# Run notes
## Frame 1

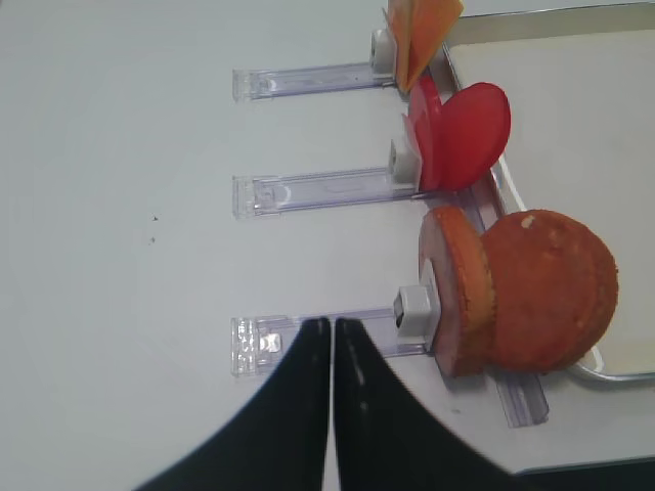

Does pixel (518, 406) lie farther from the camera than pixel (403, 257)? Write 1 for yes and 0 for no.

0

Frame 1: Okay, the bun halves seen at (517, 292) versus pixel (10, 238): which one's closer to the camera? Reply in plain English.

That would be the bun halves seen at (517, 292).

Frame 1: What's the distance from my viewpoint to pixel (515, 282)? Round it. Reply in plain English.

It's about 29 cm away.

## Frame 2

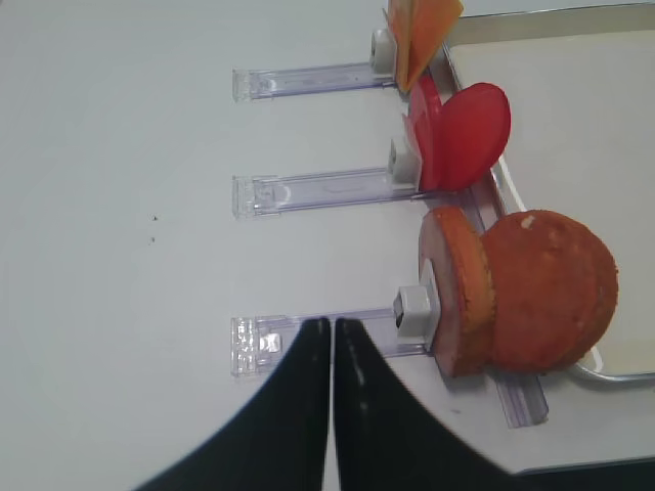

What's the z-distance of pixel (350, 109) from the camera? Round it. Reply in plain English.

It's about 46 cm away.

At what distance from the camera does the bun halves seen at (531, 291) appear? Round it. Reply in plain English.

I'd say 28 cm.

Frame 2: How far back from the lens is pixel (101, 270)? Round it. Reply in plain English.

I'd estimate 37 cm.

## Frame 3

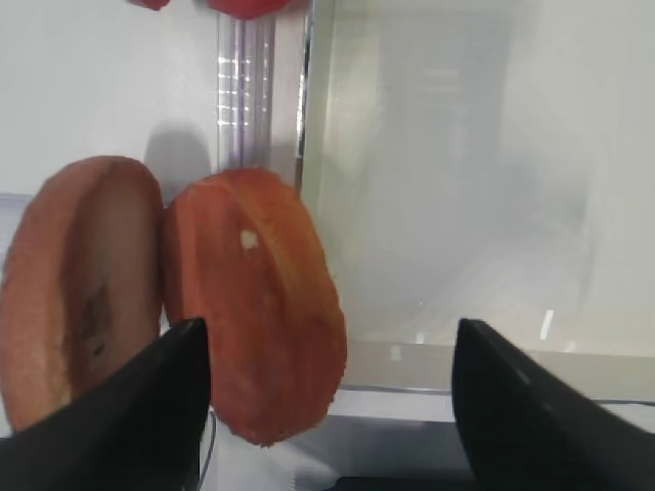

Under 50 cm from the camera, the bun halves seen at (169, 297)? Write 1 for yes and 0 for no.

1

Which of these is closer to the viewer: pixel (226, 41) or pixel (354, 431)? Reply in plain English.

Pixel (226, 41) sits closer.

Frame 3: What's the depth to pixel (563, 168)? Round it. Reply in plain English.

21 cm from the camera.

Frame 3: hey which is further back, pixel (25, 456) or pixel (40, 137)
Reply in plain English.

Pixel (40, 137) is deeper.

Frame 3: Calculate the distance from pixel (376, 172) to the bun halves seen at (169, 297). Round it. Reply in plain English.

10 cm

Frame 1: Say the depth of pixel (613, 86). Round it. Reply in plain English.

Depth: 46 cm.

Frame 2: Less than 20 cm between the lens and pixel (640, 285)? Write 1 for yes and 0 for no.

0

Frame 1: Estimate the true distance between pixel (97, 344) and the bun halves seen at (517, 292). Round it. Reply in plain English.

Straight line: 27 cm.

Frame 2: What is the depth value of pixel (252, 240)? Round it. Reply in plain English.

38 cm or so.

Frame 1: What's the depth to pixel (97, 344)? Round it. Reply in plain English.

About 34 cm.

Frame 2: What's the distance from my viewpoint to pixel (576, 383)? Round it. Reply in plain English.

31 cm, roughly.

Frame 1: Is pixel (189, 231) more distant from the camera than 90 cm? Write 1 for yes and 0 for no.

0

